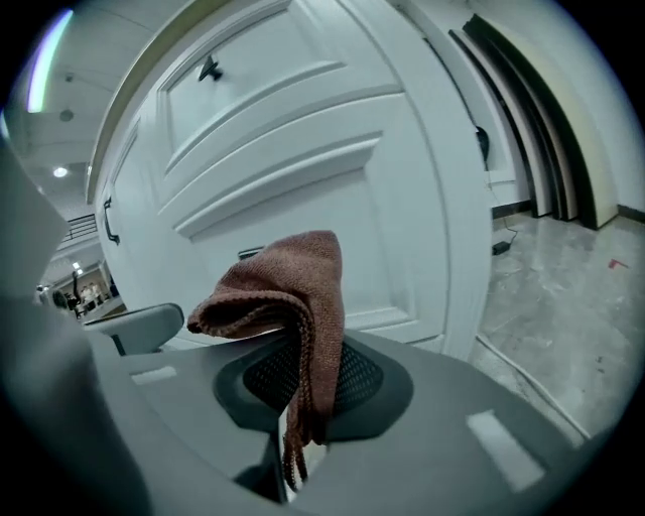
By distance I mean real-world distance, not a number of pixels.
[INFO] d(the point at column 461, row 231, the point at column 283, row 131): 16cm
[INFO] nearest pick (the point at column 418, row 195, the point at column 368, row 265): the point at column 418, row 195
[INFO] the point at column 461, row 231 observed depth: 10cm
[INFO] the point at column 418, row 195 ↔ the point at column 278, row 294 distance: 11cm
